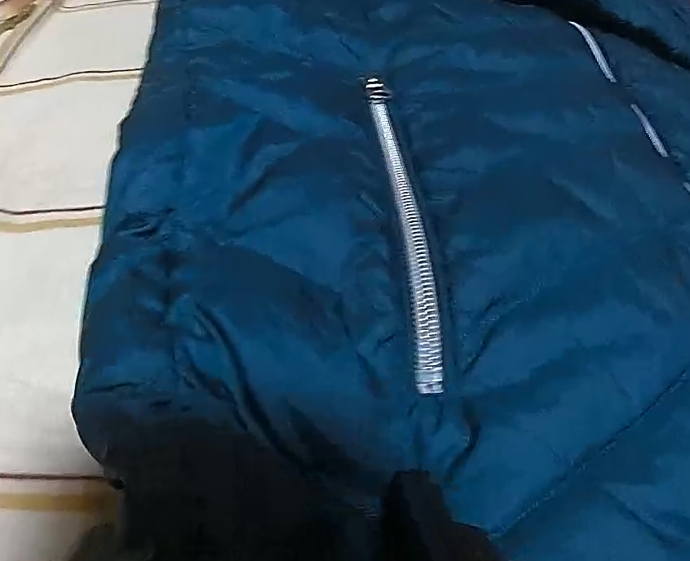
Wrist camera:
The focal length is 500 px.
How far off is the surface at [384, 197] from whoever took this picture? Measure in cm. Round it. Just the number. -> 16
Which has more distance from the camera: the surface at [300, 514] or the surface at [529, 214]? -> surface at [529, 214]
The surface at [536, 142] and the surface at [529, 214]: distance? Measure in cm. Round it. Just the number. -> 5
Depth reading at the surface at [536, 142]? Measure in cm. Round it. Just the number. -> 19
